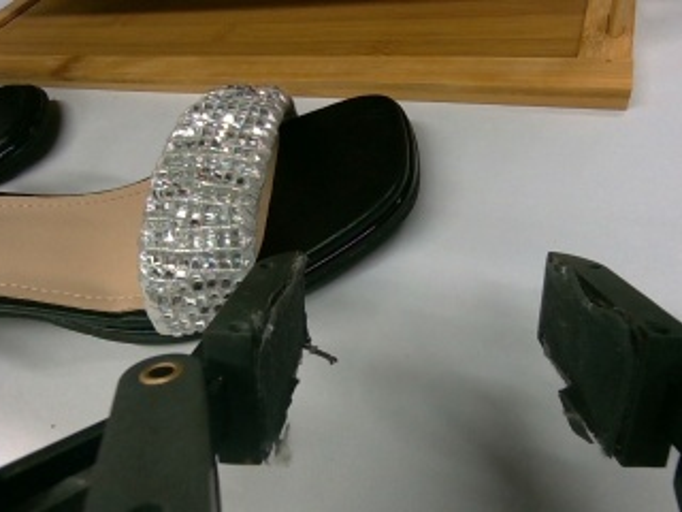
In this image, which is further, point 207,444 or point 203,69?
point 203,69

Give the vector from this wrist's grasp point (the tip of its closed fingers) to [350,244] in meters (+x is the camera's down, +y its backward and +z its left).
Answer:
(-0.010, -0.037, 0.016)

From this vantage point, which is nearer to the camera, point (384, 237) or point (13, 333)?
point (384, 237)

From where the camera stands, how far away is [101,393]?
15.9cm

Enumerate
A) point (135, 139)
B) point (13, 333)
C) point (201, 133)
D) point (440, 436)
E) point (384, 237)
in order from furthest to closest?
1. point (135, 139)
2. point (13, 333)
3. point (384, 237)
4. point (201, 133)
5. point (440, 436)

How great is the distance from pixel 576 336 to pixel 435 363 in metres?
0.057

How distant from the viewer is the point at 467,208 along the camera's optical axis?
16.2 cm

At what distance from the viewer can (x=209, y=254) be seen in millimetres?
128

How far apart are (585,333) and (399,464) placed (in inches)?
2.53

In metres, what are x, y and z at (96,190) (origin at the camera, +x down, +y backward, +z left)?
(-0.031, -0.228, 0.114)

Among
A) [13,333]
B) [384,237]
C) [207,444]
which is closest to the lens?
[207,444]

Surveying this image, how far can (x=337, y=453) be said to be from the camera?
0.412ft

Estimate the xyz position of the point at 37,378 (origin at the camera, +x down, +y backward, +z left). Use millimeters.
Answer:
(43, -170, 105)

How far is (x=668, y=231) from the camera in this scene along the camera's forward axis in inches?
5.31

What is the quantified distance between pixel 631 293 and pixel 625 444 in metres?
0.024

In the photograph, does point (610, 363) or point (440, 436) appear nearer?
point (610, 363)

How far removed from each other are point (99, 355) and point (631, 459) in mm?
164

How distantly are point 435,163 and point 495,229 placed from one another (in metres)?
0.040

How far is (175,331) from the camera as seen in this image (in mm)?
145

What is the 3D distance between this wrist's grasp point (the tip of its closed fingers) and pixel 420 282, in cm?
3.9

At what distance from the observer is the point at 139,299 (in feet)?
0.490

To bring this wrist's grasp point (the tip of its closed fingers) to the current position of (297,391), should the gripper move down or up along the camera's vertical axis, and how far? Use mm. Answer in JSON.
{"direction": "down", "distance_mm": 34}

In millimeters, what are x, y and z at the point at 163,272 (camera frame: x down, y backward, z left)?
(4, -129, 47)

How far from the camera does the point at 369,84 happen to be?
20.8 centimetres

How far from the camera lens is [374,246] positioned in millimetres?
163

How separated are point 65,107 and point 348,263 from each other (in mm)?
231

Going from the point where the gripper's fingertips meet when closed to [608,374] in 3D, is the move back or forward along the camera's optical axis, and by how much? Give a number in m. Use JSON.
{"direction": "back", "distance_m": 0.041}
